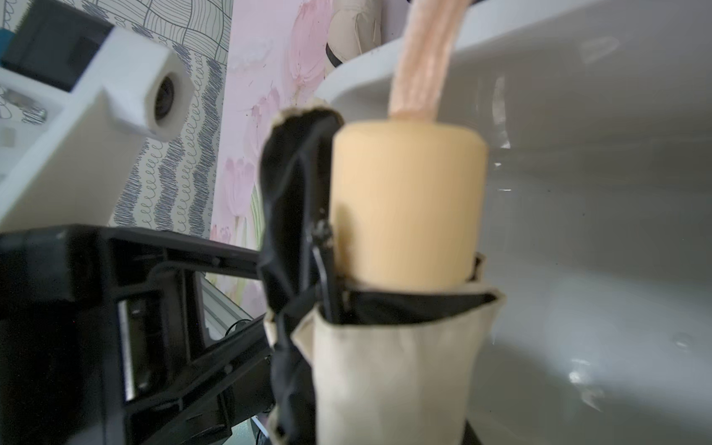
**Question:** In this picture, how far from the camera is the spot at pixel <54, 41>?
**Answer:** 10.0 cm

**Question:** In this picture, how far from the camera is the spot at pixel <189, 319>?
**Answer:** 12.5 cm

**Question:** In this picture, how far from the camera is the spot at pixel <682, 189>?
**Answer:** 14.3 cm

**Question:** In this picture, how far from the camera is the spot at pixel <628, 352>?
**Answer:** 15.7 cm

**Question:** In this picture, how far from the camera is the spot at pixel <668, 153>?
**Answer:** 14.7 cm

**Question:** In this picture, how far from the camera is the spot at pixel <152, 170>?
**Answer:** 51.1 cm

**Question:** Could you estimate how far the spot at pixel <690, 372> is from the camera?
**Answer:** 14.1 cm

